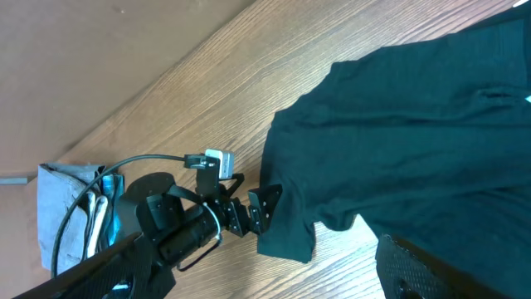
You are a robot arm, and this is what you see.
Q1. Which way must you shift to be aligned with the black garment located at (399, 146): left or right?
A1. right

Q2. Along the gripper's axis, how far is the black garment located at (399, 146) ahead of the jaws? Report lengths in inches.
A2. 12.4 inches

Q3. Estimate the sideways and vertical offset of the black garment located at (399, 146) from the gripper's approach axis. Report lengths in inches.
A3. right by 8.3 inches, down by 4.0 inches

